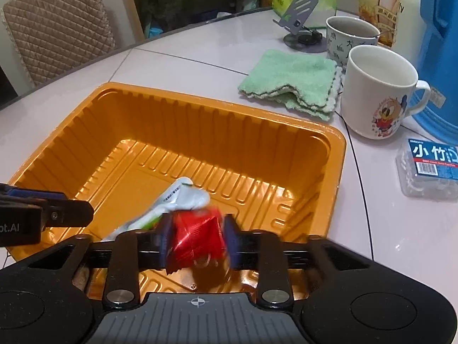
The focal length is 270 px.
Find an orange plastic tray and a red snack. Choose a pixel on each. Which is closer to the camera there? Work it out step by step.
Orange plastic tray: at (269, 169), depth ~ 23.8 cm
Red snack: at (197, 236), depth ~ 12.0 cm
Depths: 12.0 < 23.8
Closer: red snack
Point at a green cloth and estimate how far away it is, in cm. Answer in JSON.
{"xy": [301, 81], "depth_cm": 30.4}
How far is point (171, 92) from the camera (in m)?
0.259
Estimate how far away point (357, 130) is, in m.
0.257
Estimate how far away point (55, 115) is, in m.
0.401
